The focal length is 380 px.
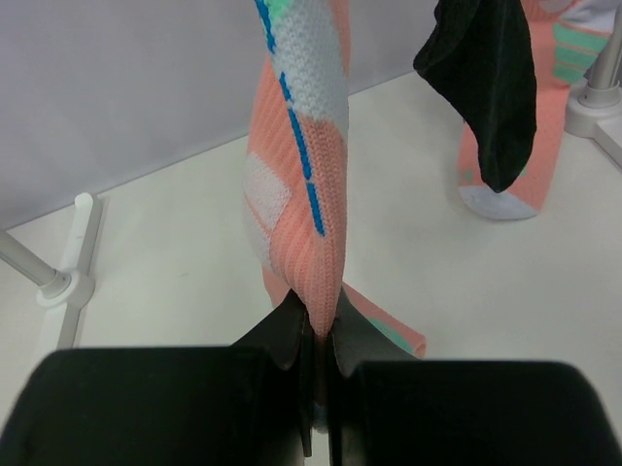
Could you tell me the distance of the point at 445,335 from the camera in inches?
12.07

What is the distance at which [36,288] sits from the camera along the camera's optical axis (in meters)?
0.51

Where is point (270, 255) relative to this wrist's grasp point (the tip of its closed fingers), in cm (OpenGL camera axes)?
(-1.4, 1.3, 3.6)

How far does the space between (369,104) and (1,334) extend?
1.877ft

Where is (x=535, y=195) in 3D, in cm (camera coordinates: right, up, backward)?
(20.6, 3.6, -35.4)

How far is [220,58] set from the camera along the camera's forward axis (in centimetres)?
54.0

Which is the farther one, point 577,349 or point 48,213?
point 48,213

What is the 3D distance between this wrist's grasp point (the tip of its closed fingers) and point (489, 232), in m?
0.26

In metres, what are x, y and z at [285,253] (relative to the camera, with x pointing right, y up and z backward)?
(-0.009, -0.006, -0.106)

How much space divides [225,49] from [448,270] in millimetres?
428

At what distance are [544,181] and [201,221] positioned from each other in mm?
392

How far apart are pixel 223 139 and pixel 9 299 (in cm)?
37.7

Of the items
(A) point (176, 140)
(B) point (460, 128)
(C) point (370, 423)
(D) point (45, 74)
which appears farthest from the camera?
(A) point (176, 140)

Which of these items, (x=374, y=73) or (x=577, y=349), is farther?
(x=374, y=73)

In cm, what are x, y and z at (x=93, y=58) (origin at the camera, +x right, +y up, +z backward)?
(-30.0, 23.7, -50.7)

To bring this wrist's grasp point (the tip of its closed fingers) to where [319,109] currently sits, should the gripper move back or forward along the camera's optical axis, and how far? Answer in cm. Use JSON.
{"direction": "back", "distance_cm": 7.2}

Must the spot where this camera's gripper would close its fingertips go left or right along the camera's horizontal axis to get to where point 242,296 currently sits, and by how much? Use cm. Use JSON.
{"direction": "left", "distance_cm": 7.7}

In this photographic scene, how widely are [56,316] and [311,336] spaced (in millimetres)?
456

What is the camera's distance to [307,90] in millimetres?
76

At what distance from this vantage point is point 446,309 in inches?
12.63

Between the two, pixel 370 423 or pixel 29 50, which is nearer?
pixel 370 423

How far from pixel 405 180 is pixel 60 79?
486 mm

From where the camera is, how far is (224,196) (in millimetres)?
514

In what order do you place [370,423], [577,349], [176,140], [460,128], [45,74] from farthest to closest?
[176,140] → [45,74] → [460,128] → [577,349] → [370,423]

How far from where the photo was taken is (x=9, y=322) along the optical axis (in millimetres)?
477

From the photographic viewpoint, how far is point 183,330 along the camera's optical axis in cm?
38.8

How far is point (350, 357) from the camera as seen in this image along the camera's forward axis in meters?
0.07
